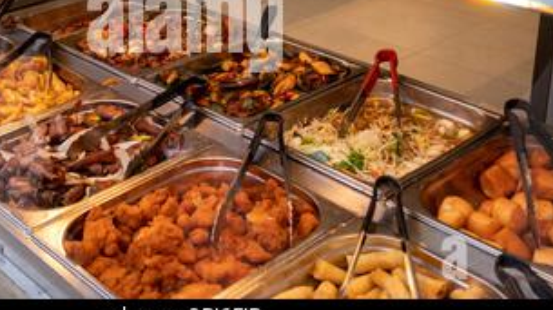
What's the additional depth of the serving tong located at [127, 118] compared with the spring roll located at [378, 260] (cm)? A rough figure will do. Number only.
29

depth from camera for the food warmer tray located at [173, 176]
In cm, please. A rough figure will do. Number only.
153

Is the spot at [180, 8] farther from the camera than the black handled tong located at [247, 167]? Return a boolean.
true

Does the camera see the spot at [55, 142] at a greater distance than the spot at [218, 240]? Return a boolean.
true

